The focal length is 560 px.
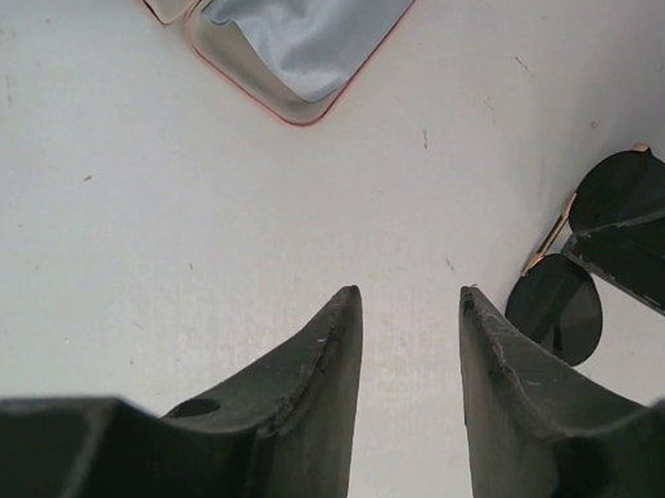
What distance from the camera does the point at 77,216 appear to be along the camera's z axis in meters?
0.251

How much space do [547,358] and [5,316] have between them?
237 millimetres

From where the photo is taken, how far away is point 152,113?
24.7cm

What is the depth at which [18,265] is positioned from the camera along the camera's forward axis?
0.251 metres

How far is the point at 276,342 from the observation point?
0.287 m

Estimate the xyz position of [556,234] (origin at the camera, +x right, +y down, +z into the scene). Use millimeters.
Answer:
(130, -8, 310)

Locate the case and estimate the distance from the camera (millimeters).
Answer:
[290, 116], 247 millimeters

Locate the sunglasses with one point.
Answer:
(629, 187)

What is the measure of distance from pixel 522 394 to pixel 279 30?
20.4 cm

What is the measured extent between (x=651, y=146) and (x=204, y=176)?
0.256m

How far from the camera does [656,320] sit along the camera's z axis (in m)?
0.349

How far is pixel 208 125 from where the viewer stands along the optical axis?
25.4 cm

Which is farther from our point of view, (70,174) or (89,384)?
(89,384)

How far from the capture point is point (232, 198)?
10.40 inches

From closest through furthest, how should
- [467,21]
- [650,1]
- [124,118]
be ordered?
[124,118] → [467,21] → [650,1]

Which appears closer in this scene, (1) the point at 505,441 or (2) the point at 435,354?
(1) the point at 505,441

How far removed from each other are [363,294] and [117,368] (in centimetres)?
11.9

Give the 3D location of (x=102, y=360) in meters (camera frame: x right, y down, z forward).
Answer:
(-0.102, 0.050, 0.269)

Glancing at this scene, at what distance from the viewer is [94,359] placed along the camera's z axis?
26.9 centimetres
